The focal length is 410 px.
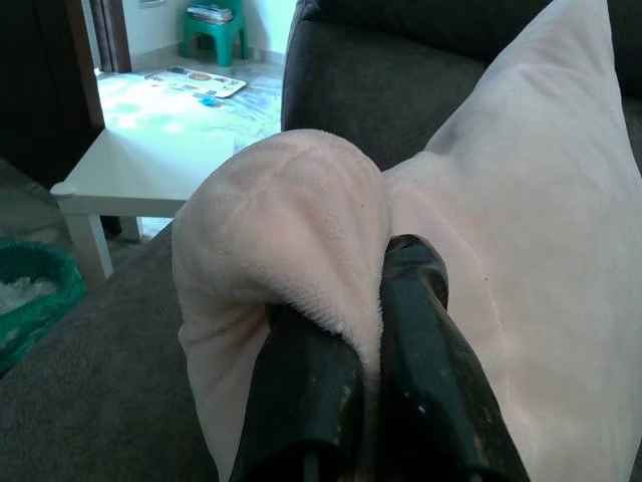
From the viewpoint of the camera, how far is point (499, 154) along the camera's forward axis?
18.5 centimetres

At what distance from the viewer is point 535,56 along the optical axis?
0.266m

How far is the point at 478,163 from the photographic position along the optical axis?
178 millimetres

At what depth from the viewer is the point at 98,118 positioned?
1003 mm

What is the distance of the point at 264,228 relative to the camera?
6.4 centimetres

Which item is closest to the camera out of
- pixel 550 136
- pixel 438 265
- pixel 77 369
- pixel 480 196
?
pixel 438 265

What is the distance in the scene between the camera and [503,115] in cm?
21.8

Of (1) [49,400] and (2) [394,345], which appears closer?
(2) [394,345]

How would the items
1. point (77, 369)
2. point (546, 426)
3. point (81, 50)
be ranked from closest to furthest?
1. point (546, 426)
2. point (77, 369)
3. point (81, 50)

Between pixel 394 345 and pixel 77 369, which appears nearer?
pixel 394 345

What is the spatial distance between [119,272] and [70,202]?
0.556 metres

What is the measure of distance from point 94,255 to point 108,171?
18.6 cm

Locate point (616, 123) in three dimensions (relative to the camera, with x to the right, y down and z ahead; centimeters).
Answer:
(18.5, -7.1, 25.4)

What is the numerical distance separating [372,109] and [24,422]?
0.468m

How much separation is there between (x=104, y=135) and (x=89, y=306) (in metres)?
0.806

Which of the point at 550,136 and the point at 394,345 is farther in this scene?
the point at 550,136

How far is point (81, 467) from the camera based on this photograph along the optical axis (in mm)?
217

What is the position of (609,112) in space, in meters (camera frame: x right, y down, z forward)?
(0.180, -0.077, 0.253)

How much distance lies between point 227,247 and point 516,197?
0.137 m

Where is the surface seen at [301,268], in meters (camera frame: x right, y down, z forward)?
(-0.003, 0.005, 0.062)

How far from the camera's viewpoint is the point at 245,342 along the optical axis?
0.103 m

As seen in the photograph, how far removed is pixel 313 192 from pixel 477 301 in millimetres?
73

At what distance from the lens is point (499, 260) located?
0.135 meters
